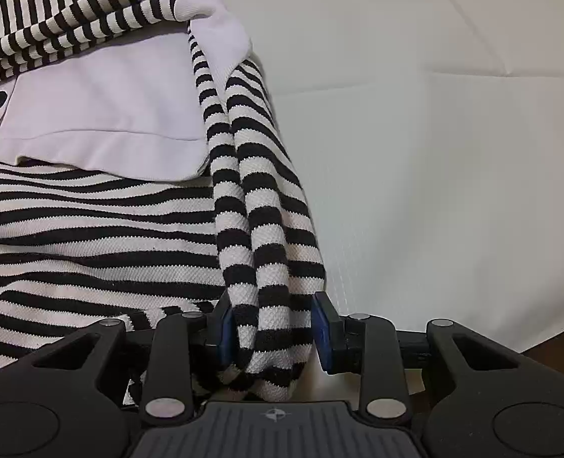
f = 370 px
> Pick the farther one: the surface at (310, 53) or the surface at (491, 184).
The surface at (310, 53) is deeper.
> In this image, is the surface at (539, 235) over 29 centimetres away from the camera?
No
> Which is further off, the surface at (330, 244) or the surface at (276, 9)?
The surface at (276, 9) is further.
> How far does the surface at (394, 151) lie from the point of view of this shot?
About 21.3 centimetres from the camera.
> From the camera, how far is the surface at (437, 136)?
Around 21.7 centimetres.
